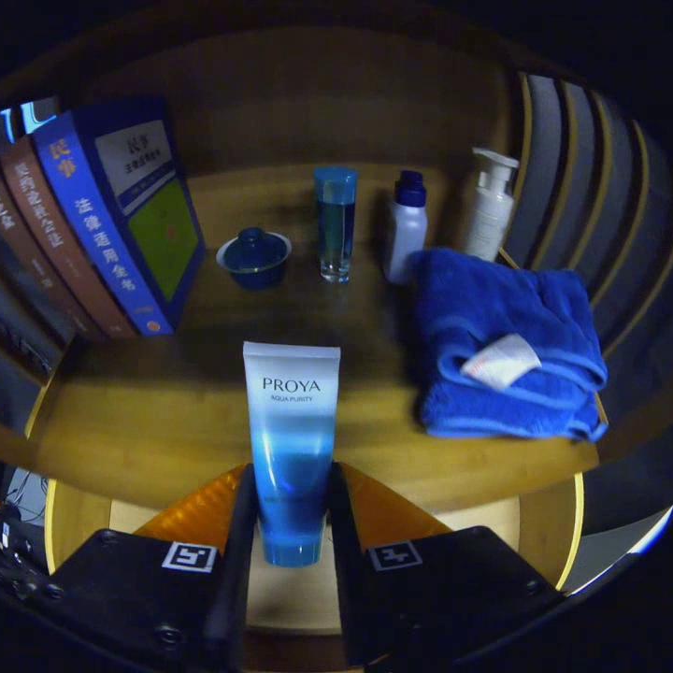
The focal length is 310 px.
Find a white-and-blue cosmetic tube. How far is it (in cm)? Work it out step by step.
Pixel: (290, 411)
Edges: (252, 453), (332, 458)
Size in pixels = √((332 − 252)² + (458 − 453)²) = 80 px
True size ≈ 3.3 cm
Depth = focal length × true size ÷ size in pixels = 310 × 3.3 ÷ 80 = 12.8 cm
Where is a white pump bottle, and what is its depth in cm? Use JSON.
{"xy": [490, 203], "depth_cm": 19.7}
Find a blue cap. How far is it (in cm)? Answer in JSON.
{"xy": [410, 193], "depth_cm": 18.6}
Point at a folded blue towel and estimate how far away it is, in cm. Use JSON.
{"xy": [502, 341], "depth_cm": 13.9}
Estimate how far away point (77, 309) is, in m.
0.220
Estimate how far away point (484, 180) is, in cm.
18.6
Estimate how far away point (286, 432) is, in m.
0.117
